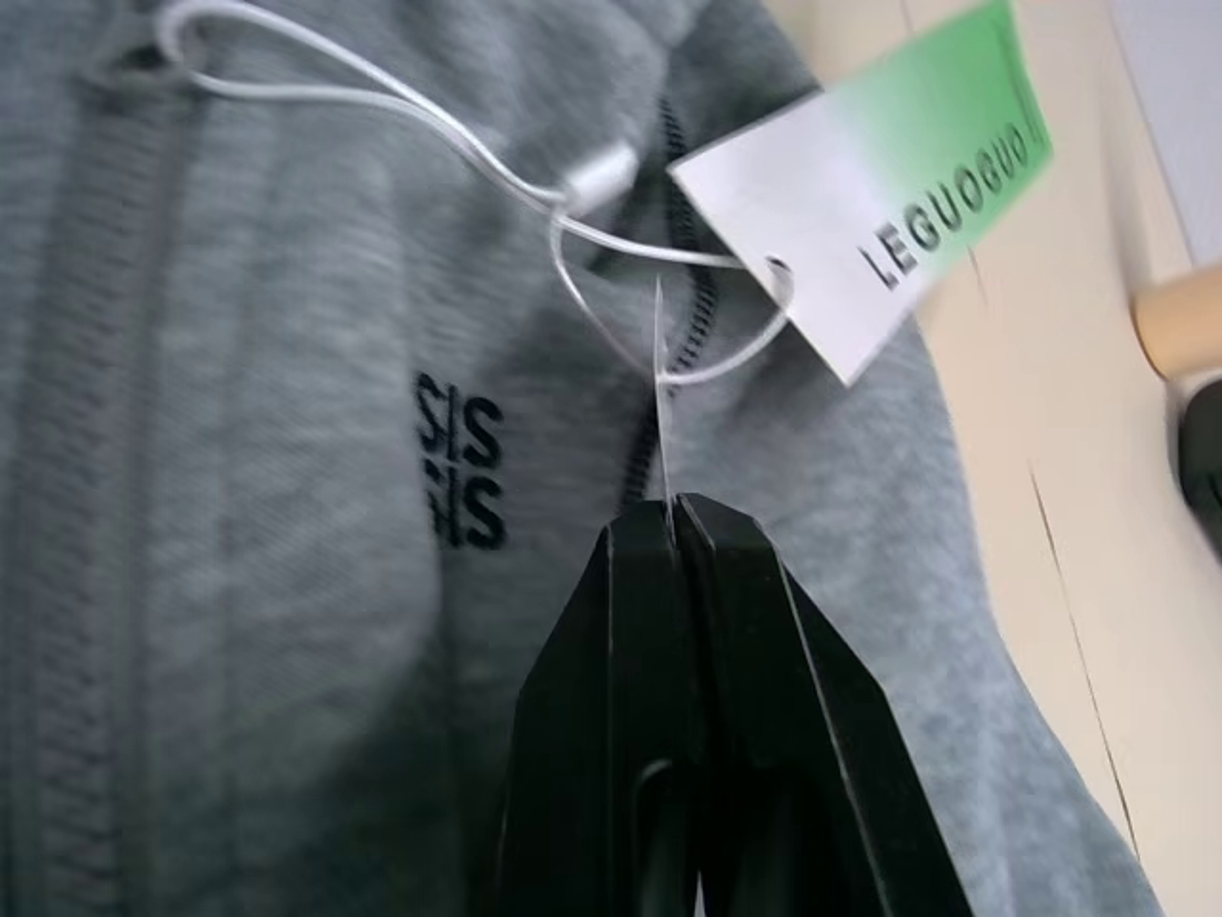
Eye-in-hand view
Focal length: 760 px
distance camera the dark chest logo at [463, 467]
9.6 centimeters

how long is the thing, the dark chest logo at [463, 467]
2.1 centimeters

